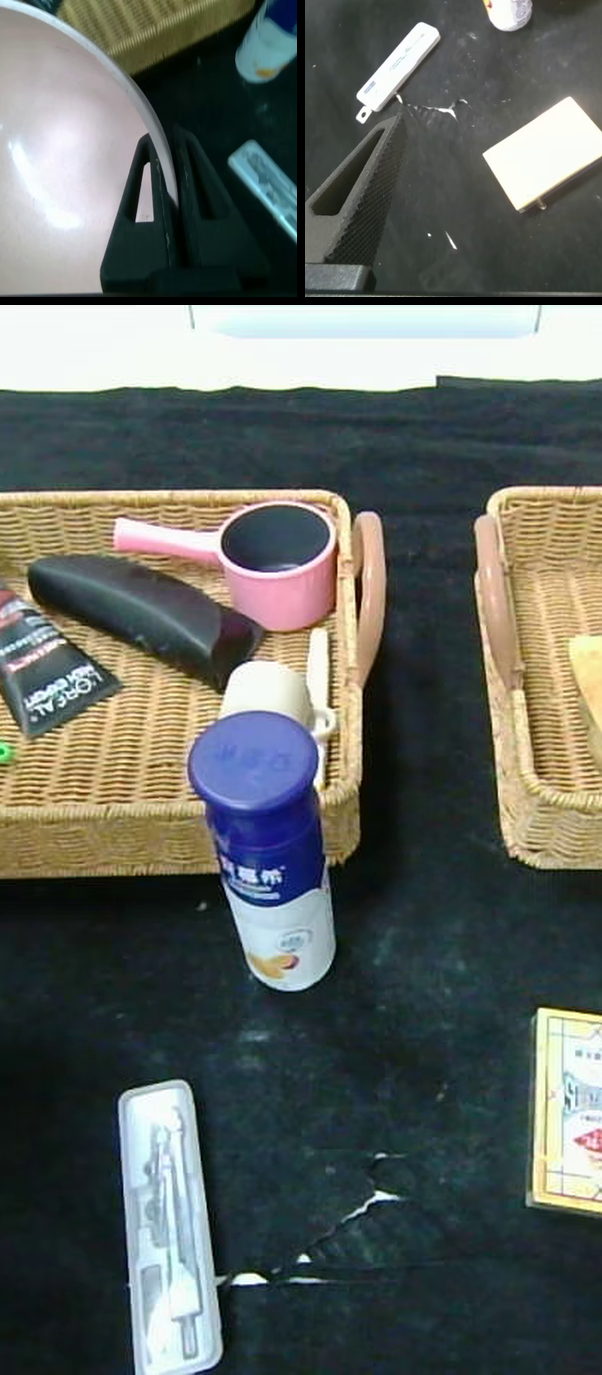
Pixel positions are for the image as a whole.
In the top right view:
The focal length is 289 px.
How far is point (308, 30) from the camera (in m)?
0.45
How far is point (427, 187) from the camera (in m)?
0.29
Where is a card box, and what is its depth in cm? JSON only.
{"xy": [549, 152], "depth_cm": 25.0}
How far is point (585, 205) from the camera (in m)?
0.24
